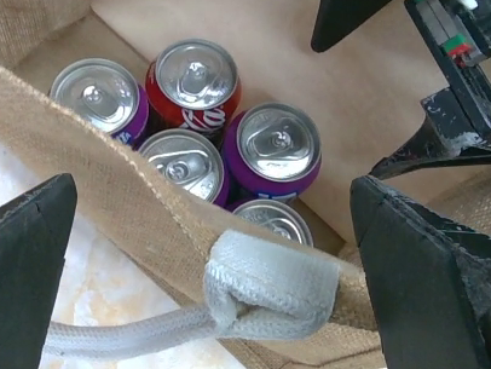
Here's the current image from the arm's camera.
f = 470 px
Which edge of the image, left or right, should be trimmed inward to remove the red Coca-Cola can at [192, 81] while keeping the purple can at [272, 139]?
left

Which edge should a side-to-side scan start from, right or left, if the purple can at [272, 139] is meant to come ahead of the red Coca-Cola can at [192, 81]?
right

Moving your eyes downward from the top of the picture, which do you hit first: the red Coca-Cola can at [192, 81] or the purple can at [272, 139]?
the red Coca-Cola can

